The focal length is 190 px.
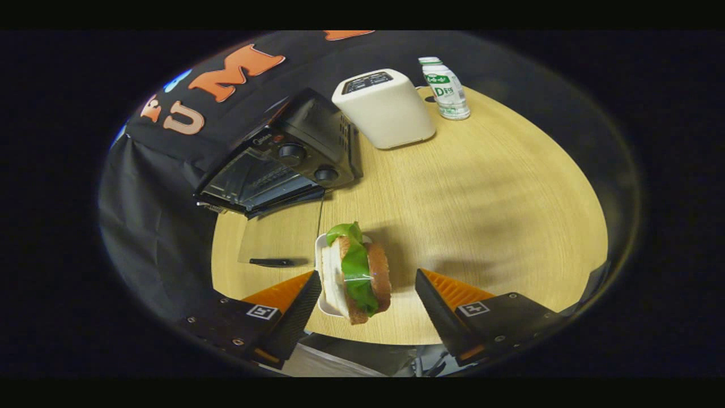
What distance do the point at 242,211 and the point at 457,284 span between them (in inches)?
20.04

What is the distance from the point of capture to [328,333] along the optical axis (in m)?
0.24

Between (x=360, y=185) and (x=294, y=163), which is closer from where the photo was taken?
(x=294, y=163)

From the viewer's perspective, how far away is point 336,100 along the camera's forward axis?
0.727 feet

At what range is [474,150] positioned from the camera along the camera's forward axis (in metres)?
0.25

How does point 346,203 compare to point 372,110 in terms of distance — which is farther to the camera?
point 346,203

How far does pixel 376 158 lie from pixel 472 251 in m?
0.24

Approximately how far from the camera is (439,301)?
0.09 metres

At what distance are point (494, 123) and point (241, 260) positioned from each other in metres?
0.71

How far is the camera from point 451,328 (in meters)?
0.07

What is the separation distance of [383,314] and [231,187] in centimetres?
47.7

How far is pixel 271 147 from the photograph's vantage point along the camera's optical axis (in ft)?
0.68

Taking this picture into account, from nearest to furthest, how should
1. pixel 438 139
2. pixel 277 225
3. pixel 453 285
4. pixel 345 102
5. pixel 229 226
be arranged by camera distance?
pixel 453 285, pixel 345 102, pixel 438 139, pixel 277 225, pixel 229 226

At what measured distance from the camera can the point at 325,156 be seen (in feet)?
0.81

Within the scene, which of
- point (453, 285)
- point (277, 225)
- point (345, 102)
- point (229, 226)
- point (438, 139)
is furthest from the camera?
point (229, 226)

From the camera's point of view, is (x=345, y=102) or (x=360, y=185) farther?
(x=360, y=185)

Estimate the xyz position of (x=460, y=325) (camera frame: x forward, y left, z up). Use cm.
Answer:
(6.5, -4.5, -6.4)

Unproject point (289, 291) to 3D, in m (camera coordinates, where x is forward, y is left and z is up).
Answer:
(0.107, 0.053, -0.062)

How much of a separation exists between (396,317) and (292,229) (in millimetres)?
270

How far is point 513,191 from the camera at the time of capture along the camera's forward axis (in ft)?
0.66

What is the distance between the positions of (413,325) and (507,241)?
17.3 cm

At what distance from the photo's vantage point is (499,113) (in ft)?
0.82

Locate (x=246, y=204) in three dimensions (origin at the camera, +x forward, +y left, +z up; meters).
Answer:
(0.422, 0.326, 0.022)
